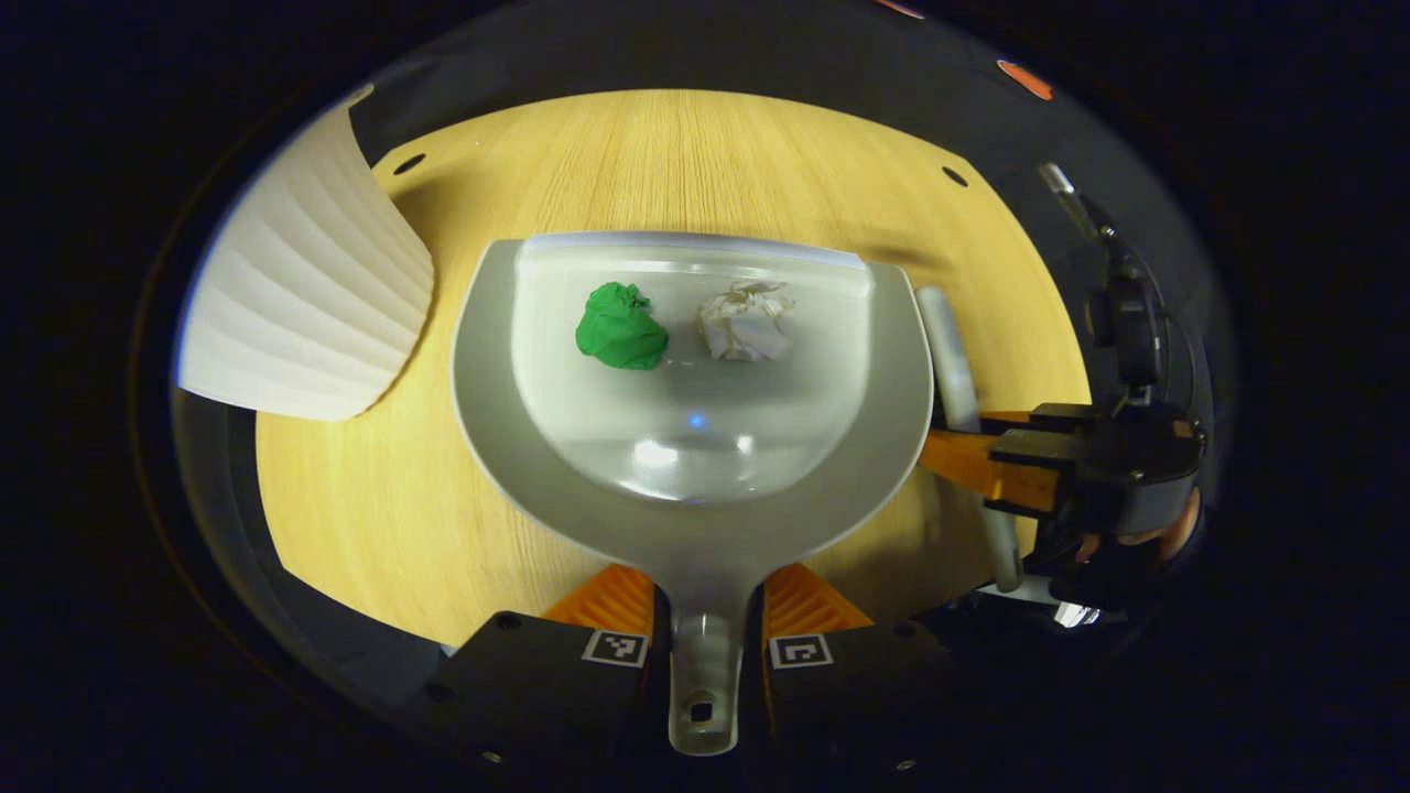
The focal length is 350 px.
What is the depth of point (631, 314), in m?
0.158
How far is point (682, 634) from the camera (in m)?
0.092
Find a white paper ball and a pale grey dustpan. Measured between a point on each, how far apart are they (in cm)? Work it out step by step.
White paper ball: pixel (748, 321), depth ≈ 16.6 cm
Pale grey dustpan: pixel (694, 518), depth ≈ 14.6 cm
Gap in the image plane ≈ 10.6 cm
Depth gap = 16.6 - 14.6 = 2.0 cm
Straight-line distance = sqrt(gap in the image plane^2 + depth gap^2) = sqrt(10.6^2 + 2.0^2) = 10.8 cm
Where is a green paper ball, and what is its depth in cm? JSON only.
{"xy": [620, 327], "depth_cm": 15.7}
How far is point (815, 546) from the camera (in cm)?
11.6
